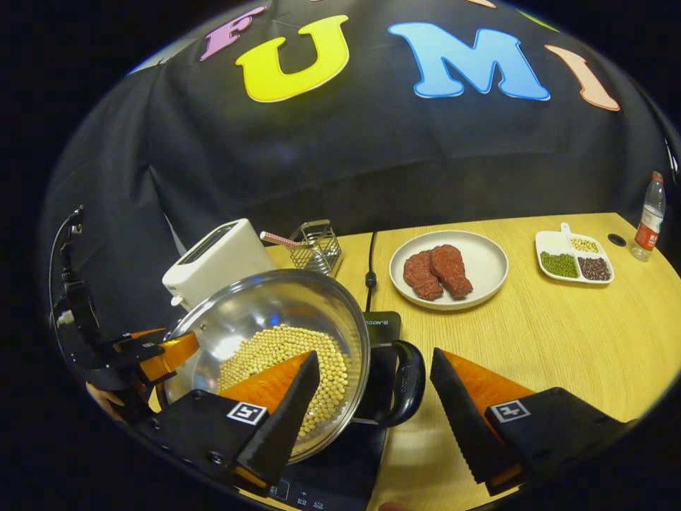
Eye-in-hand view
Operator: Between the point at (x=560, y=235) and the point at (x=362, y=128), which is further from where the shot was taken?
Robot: The point at (x=362, y=128).
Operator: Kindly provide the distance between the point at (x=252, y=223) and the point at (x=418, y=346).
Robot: About 60.1 cm.
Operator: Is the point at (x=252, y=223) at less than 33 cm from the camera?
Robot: No.
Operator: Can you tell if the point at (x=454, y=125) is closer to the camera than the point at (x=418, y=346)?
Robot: No.
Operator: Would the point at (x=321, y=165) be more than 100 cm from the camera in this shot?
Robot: No.
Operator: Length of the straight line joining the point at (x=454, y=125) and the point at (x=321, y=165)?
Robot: About 32.8 cm.
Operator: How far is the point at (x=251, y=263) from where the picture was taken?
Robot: About 41.3 cm.
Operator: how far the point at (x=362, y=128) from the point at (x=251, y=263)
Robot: About 40.3 cm.
